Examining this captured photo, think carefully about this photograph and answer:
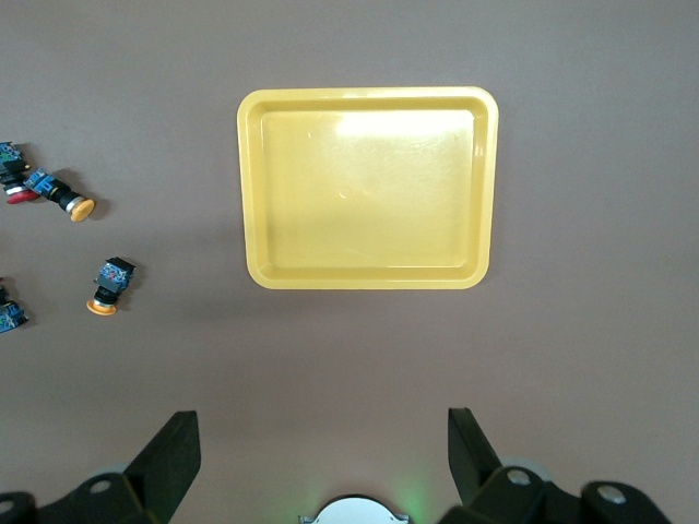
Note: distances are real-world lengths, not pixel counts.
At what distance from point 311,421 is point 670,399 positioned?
0.556 m

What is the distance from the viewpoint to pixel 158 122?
57.2 cm

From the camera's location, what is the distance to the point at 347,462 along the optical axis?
2.285ft

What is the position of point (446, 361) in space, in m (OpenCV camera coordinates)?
(0.143, 0.149, 0.643)

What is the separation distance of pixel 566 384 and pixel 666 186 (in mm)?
316

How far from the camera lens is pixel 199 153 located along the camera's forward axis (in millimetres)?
580

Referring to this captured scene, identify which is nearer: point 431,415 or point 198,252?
point 198,252

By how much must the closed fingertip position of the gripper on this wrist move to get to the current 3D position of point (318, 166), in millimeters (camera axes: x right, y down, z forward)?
(-35, -193, 415)

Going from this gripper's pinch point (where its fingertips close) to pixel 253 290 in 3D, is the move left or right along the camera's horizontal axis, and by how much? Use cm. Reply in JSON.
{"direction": "left", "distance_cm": 13.5}

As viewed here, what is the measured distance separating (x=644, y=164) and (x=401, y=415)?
19.66 inches

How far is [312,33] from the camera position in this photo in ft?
1.755

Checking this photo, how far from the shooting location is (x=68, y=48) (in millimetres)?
552

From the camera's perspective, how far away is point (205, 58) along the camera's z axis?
0.548m

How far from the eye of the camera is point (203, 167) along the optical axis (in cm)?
58.4

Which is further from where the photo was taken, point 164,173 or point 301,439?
point 301,439

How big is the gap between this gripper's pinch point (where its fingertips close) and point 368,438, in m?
0.567

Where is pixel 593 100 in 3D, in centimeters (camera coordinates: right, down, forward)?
(31.2, -21.0, 54.1)

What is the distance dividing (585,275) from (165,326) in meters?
0.629

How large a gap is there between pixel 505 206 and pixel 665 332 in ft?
1.019

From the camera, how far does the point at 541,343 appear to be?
0.629m

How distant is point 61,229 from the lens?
616 mm

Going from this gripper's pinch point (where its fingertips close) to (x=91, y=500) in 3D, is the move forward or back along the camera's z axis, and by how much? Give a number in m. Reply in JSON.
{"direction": "back", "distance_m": 0.065}

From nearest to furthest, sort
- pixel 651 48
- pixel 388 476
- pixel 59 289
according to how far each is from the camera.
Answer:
pixel 651 48
pixel 59 289
pixel 388 476

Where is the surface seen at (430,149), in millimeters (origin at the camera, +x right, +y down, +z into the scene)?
(106, -154, 566)

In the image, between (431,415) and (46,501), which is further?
(46,501)

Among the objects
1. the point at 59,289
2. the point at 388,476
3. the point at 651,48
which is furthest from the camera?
the point at 388,476

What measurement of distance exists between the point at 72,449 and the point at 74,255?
34.5cm
